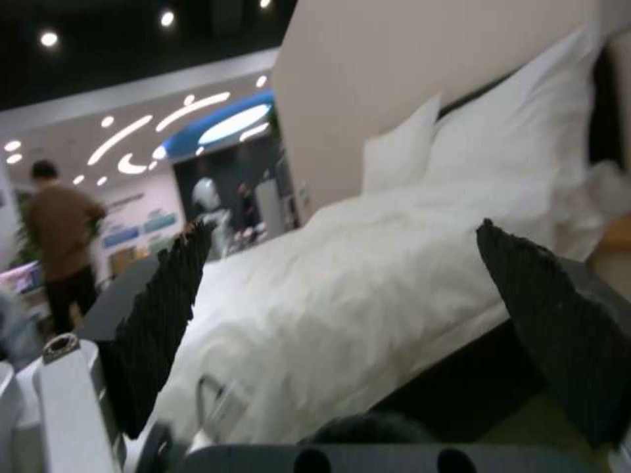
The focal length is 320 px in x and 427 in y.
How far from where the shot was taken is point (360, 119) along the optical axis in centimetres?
241.3

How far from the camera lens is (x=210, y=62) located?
5.380 m

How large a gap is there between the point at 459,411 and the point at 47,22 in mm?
5953

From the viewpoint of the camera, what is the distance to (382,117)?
218.1 cm

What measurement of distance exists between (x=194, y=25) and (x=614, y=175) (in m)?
5.719

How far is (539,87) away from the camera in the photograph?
1.053 m

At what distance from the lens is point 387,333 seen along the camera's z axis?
2.244 feet

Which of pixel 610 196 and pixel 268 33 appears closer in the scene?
pixel 610 196

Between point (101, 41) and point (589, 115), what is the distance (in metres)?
5.940

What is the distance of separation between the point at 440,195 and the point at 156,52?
18.303 ft

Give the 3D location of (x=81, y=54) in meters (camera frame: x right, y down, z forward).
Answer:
(-3.601, -2.089, 4.774)

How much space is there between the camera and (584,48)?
1012 mm

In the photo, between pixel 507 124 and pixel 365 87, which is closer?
pixel 507 124

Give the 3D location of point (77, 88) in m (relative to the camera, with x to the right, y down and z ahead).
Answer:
(-3.670, -1.708, 4.799)

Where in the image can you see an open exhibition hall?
(131, 144)

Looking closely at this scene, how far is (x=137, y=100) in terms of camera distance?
510.8 centimetres

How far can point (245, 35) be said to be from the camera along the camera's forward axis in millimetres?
5511

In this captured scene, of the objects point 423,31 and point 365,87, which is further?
point 365,87
